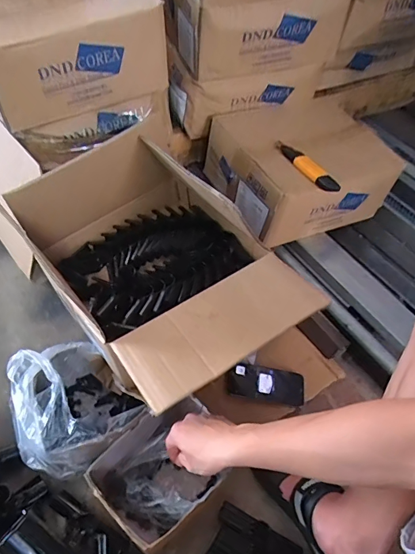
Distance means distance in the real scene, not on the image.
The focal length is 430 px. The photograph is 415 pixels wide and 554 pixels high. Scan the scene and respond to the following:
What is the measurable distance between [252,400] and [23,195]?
1.783ft

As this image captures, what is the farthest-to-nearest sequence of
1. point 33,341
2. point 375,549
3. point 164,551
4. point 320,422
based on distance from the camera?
point 33,341 > point 164,551 > point 375,549 > point 320,422

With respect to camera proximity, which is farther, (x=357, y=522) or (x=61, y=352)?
(x=61, y=352)

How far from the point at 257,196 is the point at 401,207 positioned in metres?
0.438

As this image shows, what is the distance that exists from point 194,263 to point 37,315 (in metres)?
0.365

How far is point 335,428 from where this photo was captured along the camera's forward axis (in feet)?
1.400

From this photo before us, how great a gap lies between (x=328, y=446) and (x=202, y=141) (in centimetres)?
82.9

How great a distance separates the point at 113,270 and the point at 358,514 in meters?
0.537

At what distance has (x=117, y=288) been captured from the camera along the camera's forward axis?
0.746m

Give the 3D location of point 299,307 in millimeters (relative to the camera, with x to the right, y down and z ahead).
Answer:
(134, 47, 637)

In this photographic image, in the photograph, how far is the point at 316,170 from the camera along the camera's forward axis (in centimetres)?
87.3

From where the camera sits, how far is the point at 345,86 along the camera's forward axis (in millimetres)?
1239

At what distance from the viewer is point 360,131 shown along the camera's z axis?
3.493ft

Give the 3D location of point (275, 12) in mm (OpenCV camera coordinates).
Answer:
(130, -511, 914)

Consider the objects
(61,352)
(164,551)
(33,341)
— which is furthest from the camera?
(33,341)

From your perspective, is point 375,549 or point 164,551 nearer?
point 375,549

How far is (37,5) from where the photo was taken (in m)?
0.829

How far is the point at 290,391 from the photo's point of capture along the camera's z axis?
793mm

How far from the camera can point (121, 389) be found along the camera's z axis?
0.716m

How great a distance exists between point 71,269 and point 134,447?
14.01 inches

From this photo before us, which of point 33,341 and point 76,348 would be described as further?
point 33,341

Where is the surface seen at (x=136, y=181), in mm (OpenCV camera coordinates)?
(-140, -182, 844)

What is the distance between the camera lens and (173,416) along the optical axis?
27.55 inches
